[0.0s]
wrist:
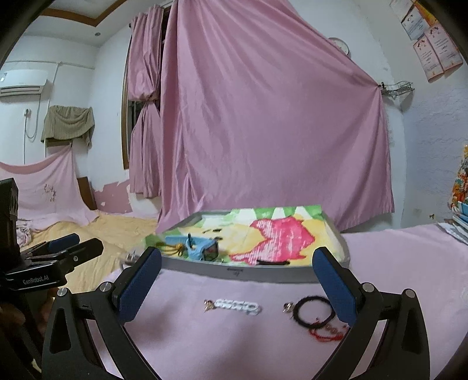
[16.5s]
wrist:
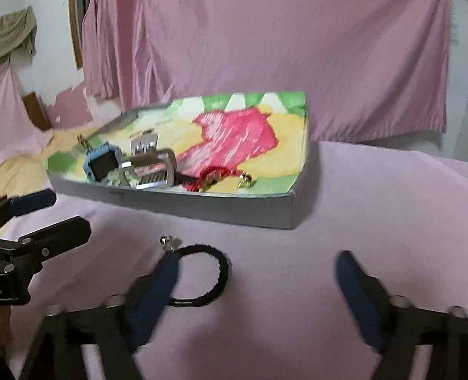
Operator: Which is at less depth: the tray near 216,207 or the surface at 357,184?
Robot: The tray near 216,207.
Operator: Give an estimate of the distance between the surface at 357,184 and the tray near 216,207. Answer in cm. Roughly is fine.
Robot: 14 cm.
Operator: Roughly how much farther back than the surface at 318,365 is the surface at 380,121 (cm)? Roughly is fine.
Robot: 75 cm.
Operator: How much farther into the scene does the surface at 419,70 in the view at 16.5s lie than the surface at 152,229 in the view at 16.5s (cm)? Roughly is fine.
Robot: 46 cm.
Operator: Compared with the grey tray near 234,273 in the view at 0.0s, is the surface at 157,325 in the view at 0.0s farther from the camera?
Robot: No.
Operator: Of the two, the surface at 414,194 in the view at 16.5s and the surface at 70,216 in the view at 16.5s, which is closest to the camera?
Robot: The surface at 414,194 in the view at 16.5s.
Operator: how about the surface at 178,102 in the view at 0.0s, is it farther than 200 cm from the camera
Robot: No.
